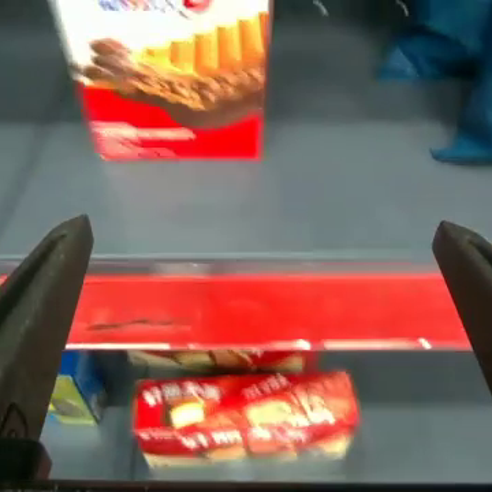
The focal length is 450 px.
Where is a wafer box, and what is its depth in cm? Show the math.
Pixel: (164, 55)
Endpoints: (74, 79), (265, 79)
Size in pixels = 265 − 74 = 191 px
Actual size ≈ 10.1 cm
Distance = focal length × actual size / size in pixels = 450 × 10.1 / 191 = 23.8 cm
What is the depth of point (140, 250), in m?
0.224
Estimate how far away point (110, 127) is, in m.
0.259
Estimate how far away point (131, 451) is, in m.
0.552
